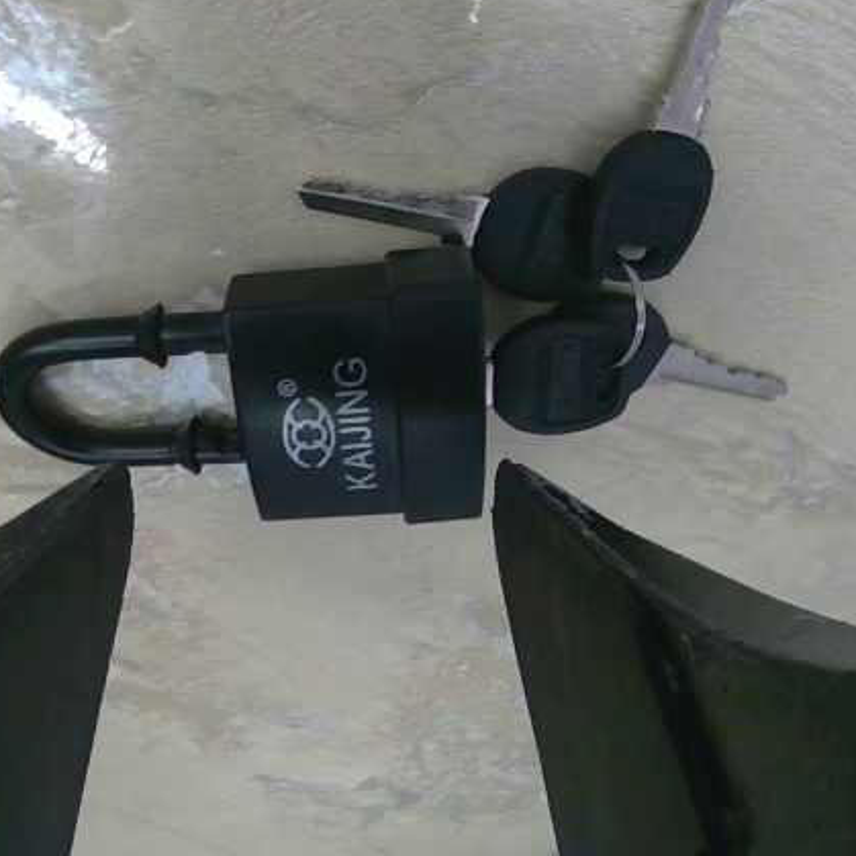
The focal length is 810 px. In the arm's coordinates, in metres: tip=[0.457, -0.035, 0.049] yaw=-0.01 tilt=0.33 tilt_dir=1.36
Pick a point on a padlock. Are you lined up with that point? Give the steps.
Padlock: at (354, 360)
Going straight down, the gripper lands at: (308, 448)
Error right in the picture ≈ 0.009 m
Error up in the picture ≈ 0.019 m
Picture right, in the arm's axes = (cos(yaw), sin(yaw)) = (cos(-0.01), sin(-0.01)) = (1.000, -0.010)
Picture up, in the arm's axes = (-sin(yaw), cos(yaw)) = (0.010, 1.000)
Move = error right × picture right + error up × picture up = 0.009 × (1.000, -0.010) + 0.019 × (0.010, 1.000) = (0.009, 0.019) m
New position = tip + move = (0.457, -0.035) + (0.009, 0.019) = (0.466, -0.016) m
Length of the move = √(0.009² + 0.019²) = 0.021 m
Lined up (within 0.02 m)? 0.021 ≥ 0.02, so no
